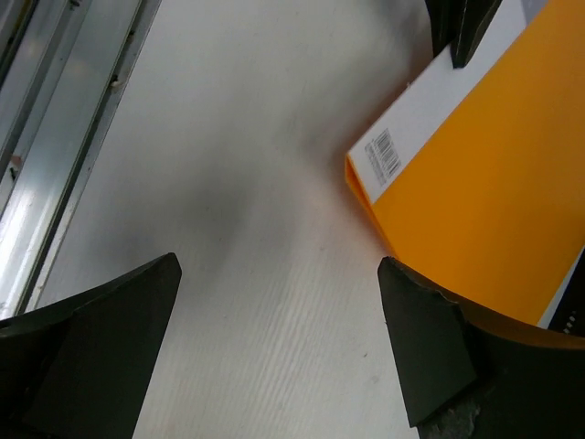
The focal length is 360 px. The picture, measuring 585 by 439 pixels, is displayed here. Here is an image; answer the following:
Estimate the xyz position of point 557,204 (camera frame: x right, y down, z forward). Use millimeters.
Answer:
(236, -18, 317)

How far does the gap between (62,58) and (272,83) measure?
107 millimetres

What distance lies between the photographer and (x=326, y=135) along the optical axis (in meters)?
0.223

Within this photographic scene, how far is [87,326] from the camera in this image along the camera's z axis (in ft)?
0.275

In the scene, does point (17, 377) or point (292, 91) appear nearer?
point (17, 377)

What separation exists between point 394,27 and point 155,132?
175mm

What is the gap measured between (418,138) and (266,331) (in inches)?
5.61

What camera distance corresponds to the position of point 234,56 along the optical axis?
0.651ft

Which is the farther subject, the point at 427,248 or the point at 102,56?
the point at 427,248

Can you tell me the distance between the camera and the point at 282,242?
212mm

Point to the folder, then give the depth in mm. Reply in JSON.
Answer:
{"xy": [494, 192], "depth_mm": 282}

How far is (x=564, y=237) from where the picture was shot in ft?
1.056

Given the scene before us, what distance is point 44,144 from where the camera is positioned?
170 mm

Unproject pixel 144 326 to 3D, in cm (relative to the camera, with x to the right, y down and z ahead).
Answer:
(-4.8, 3.3, 11.6)

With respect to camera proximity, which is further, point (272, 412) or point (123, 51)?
point (272, 412)

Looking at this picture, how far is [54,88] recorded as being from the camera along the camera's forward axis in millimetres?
172

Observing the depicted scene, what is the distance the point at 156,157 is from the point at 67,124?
0.143 ft

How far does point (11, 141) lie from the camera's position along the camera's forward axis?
0.166 meters
